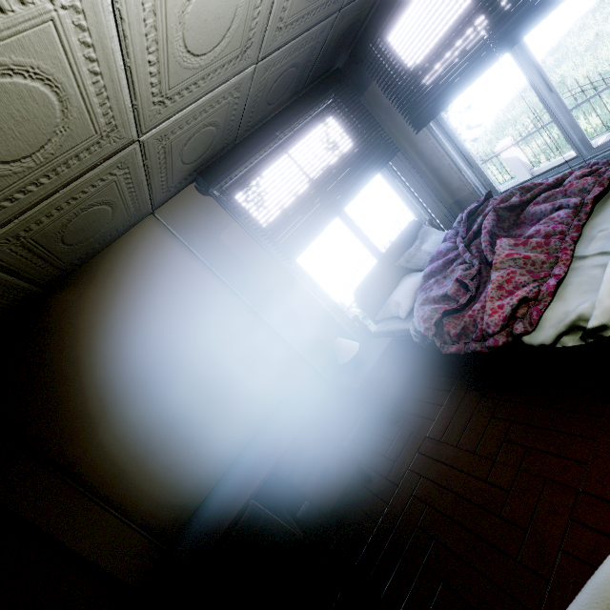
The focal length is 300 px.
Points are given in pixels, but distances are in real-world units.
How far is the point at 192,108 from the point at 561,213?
8.38 feet

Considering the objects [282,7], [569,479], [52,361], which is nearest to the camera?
[569,479]

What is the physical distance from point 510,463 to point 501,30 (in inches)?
128

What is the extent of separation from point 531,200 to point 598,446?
1.94 metres

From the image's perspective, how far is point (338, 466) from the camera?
7.62 feet

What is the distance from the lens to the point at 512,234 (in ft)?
8.27

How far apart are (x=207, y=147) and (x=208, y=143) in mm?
47

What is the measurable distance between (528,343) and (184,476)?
268 centimetres

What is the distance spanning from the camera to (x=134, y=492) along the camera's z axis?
237cm

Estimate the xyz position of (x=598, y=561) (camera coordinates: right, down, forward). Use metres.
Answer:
(1.22, 1.07, 1.26)

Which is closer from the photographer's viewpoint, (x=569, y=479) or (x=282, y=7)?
(x=569, y=479)

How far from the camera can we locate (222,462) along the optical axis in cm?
263

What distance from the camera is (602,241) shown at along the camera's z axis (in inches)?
70.4

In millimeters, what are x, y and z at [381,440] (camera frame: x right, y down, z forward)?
(681, 1205, 2707)

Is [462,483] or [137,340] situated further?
[137,340]

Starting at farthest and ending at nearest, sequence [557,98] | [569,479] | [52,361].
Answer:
[557,98] > [52,361] > [569,479]

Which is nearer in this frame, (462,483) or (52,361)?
(462,483)

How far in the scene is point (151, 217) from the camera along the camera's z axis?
2.67m

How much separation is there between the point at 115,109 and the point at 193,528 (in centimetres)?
274

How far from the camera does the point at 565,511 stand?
4.77 ft

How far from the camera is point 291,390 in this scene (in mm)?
2945

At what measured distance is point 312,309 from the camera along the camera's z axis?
10.3 ft

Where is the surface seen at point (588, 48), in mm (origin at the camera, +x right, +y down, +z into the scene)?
(17403, -15765, 18719)
